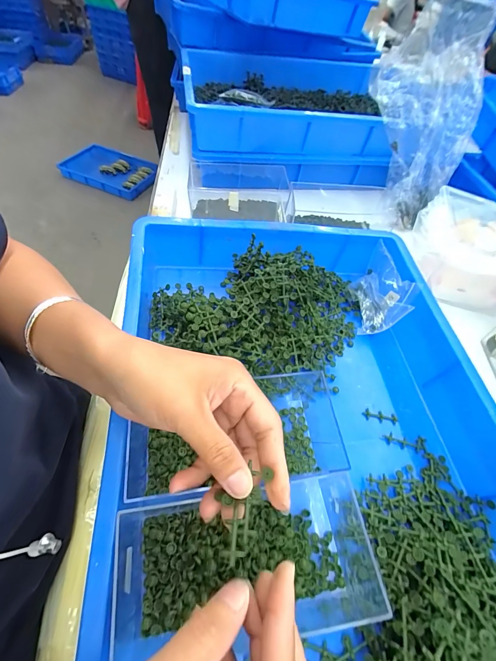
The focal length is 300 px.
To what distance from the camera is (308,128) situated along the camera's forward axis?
1.822ft

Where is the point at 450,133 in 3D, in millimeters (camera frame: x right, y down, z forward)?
(351, -341, 535)

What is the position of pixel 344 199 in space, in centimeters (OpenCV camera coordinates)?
(20.6, -27.9, 65.2)

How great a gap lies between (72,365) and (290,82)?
2.994ft

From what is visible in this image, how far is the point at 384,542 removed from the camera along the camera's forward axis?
0.27 metres

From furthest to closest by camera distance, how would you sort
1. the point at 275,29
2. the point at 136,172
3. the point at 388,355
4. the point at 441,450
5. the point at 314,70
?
the point at 136,172, the point at 314,70, the point at 275,29, the point at 388,355, the point at 441,450

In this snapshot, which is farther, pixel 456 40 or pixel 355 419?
pixel 456 40

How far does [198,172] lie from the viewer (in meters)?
0.65

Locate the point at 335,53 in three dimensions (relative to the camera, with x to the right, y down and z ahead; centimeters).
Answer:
(22.7, -72.0, 80.0)

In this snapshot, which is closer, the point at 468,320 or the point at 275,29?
the point at 468,320

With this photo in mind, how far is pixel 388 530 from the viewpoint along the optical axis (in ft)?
0.90

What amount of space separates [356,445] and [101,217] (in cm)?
188.1

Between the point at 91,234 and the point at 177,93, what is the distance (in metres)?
1.19

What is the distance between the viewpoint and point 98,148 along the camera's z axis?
1.88 metres

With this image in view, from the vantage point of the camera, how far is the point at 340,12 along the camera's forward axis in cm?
70.7

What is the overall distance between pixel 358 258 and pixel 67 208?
74.10 inches

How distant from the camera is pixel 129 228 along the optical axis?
171.5 cm

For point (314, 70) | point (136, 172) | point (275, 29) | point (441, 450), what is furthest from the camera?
point (136, 172)

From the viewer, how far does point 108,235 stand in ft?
5.74

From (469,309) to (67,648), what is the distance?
62.3cm

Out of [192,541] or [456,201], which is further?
[456,201]

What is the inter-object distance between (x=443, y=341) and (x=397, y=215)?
0.33 m

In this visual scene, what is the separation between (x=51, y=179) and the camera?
177.4cm
